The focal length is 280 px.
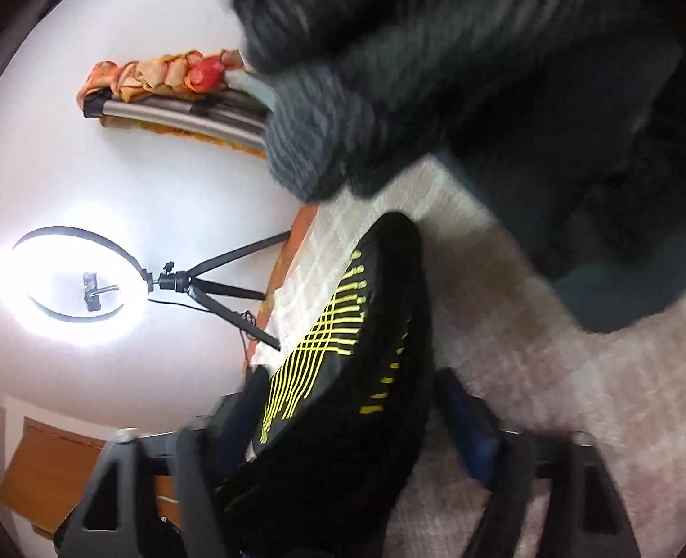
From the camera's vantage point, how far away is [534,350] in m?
0.070

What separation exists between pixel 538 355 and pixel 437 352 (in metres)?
0.047

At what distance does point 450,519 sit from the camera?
2.90 inches

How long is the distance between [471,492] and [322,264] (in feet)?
0.685

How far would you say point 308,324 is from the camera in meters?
0.252

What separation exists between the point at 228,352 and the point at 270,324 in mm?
333

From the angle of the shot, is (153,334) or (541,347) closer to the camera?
(541,347)

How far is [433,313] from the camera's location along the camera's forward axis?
11.6cm

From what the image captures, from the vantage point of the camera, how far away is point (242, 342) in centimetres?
62.8

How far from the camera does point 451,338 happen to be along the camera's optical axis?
10.4 centimetres

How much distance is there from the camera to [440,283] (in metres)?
0.115

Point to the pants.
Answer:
[369, 365]

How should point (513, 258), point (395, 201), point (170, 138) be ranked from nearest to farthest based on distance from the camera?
point (513, 258) < point (395, 201) < point (170, 138)

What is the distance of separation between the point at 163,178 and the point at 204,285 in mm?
173

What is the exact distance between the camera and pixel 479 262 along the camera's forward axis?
97 mm

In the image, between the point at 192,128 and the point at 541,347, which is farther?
the point at 192,128

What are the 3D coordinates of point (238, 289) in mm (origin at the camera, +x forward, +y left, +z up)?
(447, 178, -17)

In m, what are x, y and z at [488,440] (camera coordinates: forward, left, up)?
(0.059, -0.040, -0.044)
